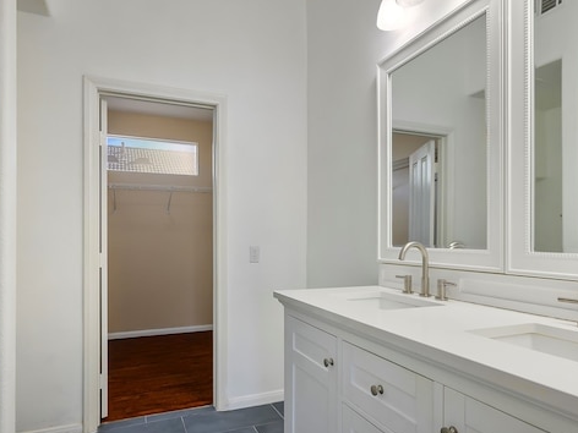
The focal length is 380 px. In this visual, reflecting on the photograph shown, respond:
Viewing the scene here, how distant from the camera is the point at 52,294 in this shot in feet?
7.07

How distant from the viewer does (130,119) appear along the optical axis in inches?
165

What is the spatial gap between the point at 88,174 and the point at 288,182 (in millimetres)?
1238

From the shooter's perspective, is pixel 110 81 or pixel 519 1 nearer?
pixel 519 1

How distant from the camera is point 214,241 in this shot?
252 cm

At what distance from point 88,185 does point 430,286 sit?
1.92m

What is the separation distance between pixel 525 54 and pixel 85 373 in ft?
8.52

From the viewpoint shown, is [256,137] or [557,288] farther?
[256,137]

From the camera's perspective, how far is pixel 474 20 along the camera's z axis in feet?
4.86

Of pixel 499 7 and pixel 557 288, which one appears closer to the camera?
pixel 557 288

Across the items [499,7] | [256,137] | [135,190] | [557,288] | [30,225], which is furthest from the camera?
[135,190]

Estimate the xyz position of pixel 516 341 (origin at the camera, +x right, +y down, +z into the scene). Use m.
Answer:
(0.64, 0.36, 1.05)

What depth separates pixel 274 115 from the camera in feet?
8.81

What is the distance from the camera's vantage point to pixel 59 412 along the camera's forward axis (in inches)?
83.9

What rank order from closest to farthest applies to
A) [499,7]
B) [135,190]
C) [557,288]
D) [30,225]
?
[557,288], [499,7], [30,225], [135,190]

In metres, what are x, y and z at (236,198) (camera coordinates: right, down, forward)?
(-0.34, -0.11, 2.54)

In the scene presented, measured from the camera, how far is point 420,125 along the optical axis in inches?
70.3

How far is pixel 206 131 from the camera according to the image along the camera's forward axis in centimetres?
456

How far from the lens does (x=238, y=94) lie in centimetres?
260

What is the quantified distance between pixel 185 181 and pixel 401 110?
3112 mm

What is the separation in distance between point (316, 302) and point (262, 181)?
137cm

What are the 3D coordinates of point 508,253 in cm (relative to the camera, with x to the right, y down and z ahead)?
(76, 13, 129)

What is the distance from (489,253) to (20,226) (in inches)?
91.1
